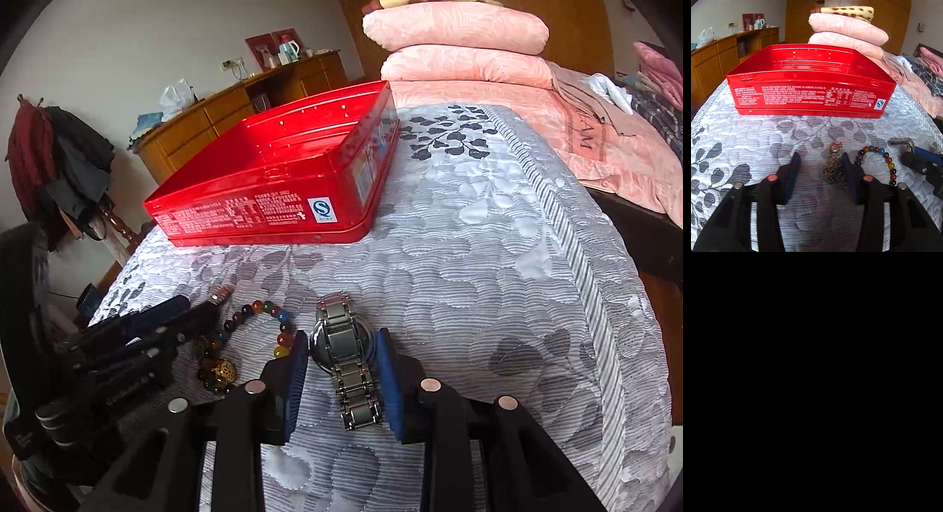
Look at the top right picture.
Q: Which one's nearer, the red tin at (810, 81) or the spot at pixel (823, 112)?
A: The red tin at (810, 81)
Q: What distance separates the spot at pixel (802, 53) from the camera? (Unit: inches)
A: About 11.4 in
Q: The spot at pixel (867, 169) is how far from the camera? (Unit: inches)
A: About 4.7 in
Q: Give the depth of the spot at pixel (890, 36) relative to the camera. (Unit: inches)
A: About 81.4 in
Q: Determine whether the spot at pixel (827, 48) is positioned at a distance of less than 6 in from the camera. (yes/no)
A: No
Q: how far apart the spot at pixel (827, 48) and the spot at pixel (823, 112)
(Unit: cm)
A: About 23.2 cm
